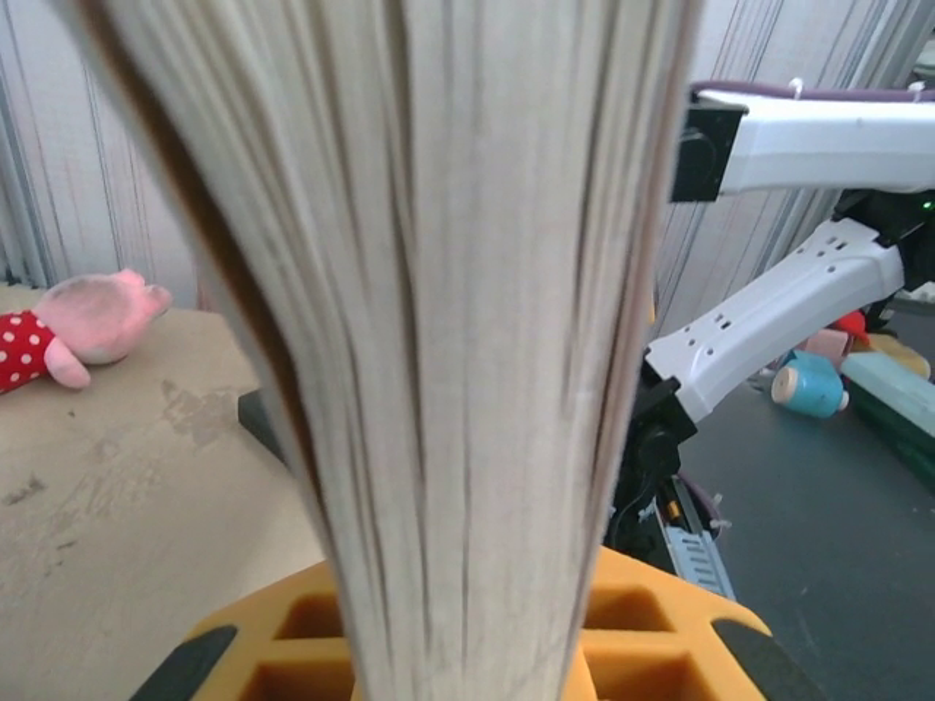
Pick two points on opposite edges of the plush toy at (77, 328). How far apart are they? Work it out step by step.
Actual size ≈ 8.8 cm
Edge pixels: (54, 288), (97, 364)
Size in the image = sqrt((97 - 54)^2 + (364 - 288)^2) = 87 px
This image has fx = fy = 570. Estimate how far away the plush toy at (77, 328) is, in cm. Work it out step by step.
Distance = focal length * actual size / size in the image = 570 * 8.8 / 87 = 57.7 cm
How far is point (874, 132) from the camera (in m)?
0.347
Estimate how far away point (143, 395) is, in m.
0.584
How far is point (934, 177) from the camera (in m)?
0.368
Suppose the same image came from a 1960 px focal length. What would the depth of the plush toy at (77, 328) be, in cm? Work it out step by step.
Distance = focal length * actual size / size in the image = 1960 * 8.8 / 87 = 198.3 cm
